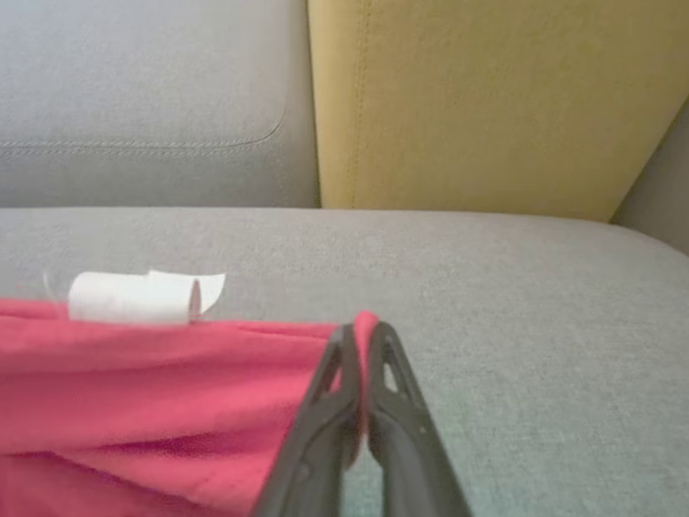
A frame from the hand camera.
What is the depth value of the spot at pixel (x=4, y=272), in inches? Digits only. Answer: 9.2
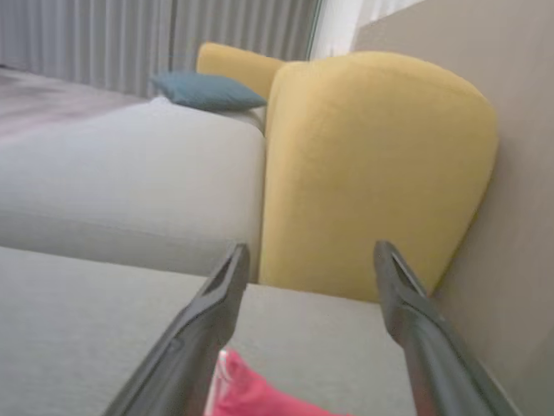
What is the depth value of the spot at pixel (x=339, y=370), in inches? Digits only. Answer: 11.1
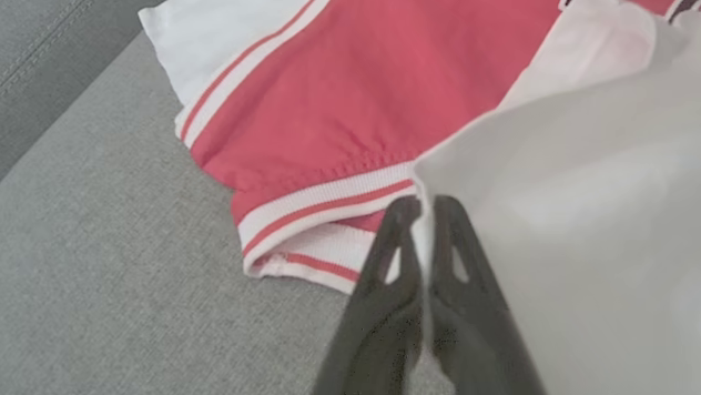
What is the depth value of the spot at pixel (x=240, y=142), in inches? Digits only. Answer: 8.5
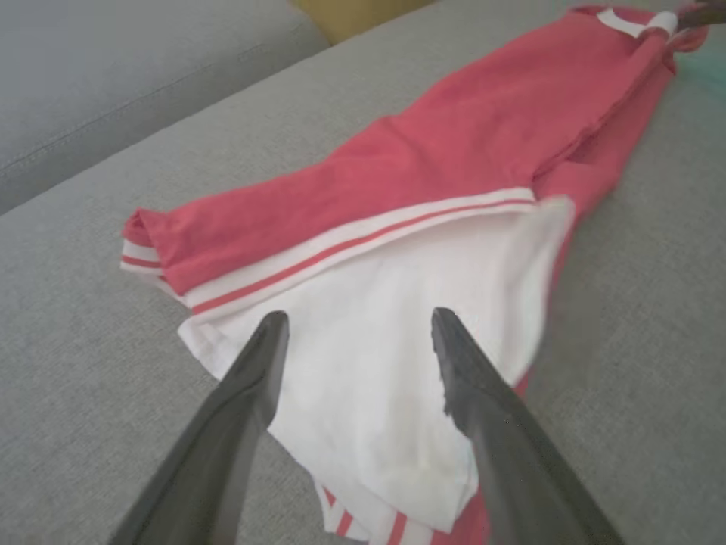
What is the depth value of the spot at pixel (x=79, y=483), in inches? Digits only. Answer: 5.4
